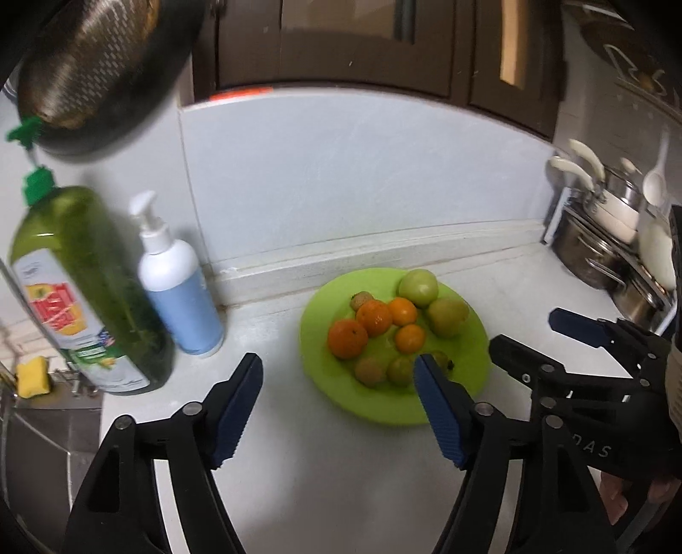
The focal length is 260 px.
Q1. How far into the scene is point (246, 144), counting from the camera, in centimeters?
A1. 22.2

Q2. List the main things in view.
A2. There are two pump bottles, a plate of fruit, a sponge by a sink, a hanging pan, cabinets, pots on a rack and black gripper parts.

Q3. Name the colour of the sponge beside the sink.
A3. The sponge is yellow.

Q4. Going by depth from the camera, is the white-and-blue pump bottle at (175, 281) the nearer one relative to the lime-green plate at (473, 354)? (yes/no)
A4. yes

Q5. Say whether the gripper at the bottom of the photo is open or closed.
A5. It is open.

